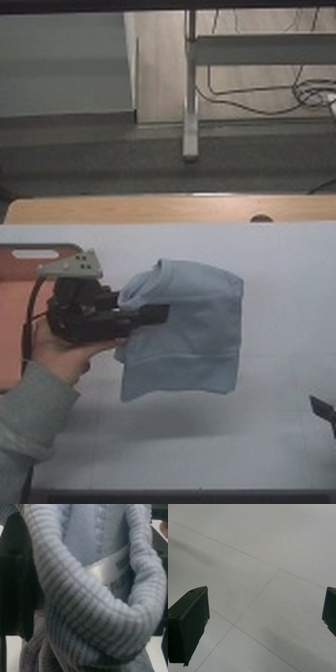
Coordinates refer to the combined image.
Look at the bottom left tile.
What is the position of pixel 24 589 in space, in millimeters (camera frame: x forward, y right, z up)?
(85, -18, 0)

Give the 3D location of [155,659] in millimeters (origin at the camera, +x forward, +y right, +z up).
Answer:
(353, 80, -81)

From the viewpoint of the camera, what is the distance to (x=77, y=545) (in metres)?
0.083

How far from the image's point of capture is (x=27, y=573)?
0.085m

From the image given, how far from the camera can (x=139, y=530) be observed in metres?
0.088

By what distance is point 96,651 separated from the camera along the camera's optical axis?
3.13 inches

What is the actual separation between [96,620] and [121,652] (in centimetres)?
1.1

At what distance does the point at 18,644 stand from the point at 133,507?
9.00 inches

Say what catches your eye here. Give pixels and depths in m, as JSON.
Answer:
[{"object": "blue cloth", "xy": [92, 535], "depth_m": 0.084}]

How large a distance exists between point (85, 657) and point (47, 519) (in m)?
0.037

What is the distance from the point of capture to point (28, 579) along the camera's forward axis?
0.282 ft

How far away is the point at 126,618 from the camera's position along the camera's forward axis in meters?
0.076

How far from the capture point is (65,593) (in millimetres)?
73

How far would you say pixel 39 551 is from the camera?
0.231 ft
